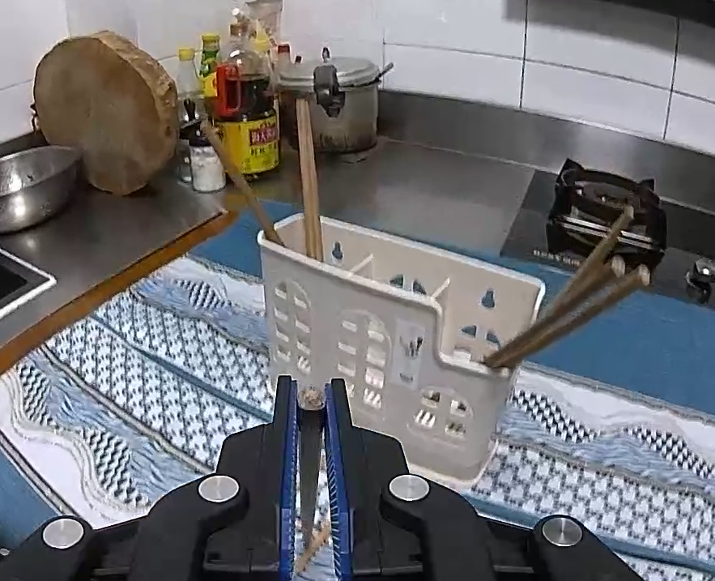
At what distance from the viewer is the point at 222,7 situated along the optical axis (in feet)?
3.23

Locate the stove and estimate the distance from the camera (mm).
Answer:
[702,244], 739 mm

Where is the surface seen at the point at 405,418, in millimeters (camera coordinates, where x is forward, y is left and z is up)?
(334, -34, -88)

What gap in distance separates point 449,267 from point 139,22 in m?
0.83

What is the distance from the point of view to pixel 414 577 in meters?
0.07

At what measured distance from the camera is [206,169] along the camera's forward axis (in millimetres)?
840

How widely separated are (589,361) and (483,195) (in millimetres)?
484

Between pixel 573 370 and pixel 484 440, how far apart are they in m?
0.18

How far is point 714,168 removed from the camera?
825 mm

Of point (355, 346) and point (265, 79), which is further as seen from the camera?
point (265, 79)

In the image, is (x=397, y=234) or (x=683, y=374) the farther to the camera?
(x=397, y=234)

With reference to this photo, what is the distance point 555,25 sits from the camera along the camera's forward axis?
2.858ft

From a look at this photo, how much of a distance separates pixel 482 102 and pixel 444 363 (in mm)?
879

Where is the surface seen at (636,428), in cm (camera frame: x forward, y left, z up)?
(38.2, -25.0, -12.3)

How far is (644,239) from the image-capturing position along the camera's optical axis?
706mm

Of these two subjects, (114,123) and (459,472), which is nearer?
(459,472)

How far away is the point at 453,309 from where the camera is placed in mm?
347

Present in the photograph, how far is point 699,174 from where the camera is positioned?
0.85 meters
